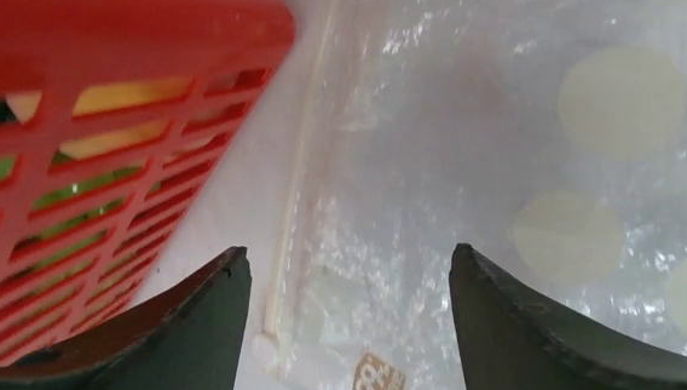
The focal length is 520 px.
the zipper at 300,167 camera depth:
20.8 cm.
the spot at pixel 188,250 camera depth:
24.4 cm.
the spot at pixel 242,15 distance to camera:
14.9 cm.
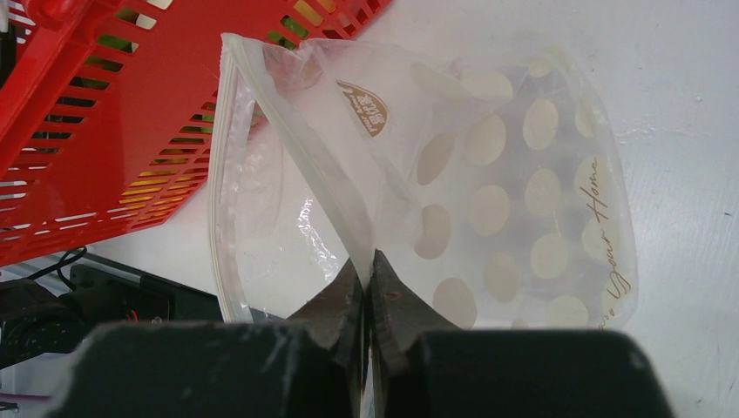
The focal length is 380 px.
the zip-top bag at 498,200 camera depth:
32.2 cm.
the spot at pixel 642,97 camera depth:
27.4 cm.
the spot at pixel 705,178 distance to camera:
26.4 cm.
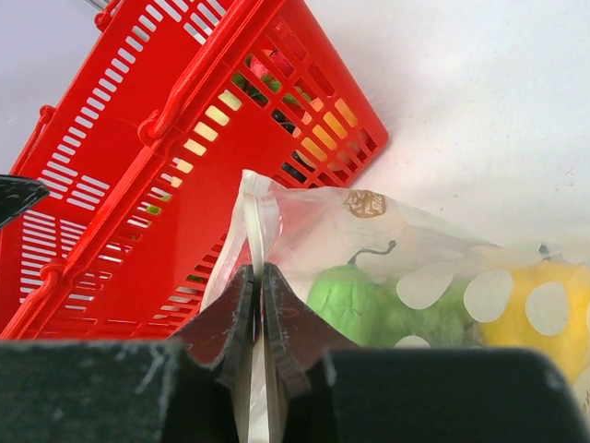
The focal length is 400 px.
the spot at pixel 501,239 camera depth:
34.4 cm.
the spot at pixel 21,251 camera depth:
46.3 cm.
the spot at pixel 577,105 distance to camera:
34.7 cm.
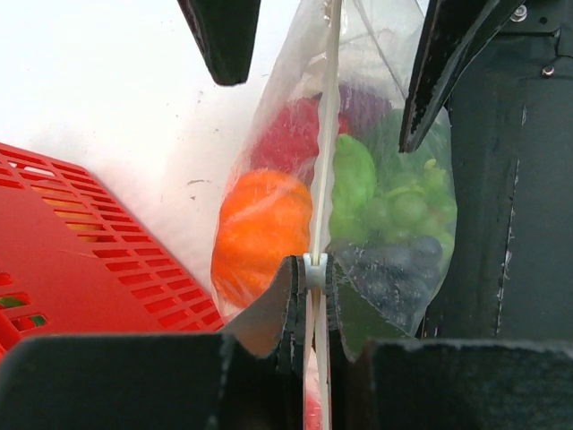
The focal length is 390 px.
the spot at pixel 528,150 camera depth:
31.1 cm.
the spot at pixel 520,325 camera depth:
31.7 cm.
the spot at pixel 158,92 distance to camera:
41.5 cm.
